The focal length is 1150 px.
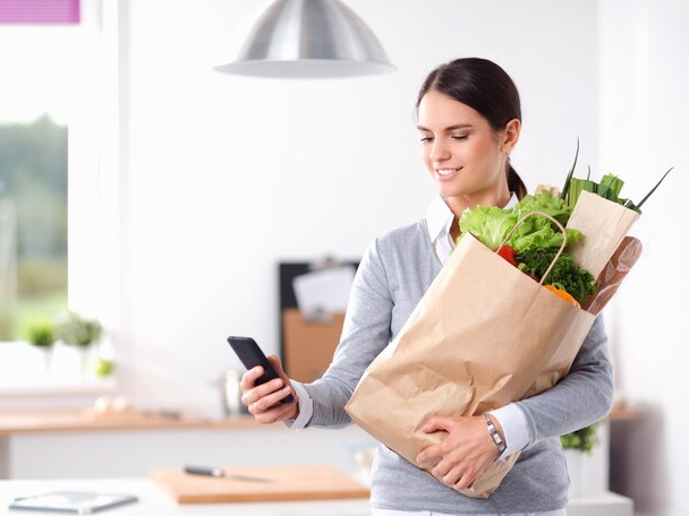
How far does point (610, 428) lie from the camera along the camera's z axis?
15.4ft

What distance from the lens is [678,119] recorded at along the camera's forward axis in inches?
160

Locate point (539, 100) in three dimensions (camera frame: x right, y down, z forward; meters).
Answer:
(0.83, -0.67, 4.88)

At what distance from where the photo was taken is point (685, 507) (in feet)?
13.5

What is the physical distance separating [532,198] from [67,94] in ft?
11.8

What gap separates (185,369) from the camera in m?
4.70

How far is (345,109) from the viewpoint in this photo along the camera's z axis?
15.7 feet

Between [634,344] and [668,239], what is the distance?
528 mm

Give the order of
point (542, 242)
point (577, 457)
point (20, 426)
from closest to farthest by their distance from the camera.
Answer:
point (542, 242)
point (577, 457)
point (20, 426)

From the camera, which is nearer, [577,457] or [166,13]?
[577,457]

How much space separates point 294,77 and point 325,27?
0.31 m

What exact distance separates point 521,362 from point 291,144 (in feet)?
10.7

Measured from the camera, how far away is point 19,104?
16.2 feet

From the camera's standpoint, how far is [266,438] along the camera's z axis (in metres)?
4.36

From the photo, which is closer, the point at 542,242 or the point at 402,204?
the point at 542,242

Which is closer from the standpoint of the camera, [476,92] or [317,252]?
[476,92]

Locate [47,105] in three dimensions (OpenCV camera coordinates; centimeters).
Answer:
(-127, -65, 493)

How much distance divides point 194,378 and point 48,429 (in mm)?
703

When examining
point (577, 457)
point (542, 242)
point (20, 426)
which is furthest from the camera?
point (20, 426)

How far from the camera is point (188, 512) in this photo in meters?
2.60

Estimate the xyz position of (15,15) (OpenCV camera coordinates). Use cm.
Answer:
(-137, -101, 478)

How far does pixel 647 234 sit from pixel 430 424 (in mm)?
429

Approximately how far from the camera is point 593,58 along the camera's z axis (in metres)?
4.90
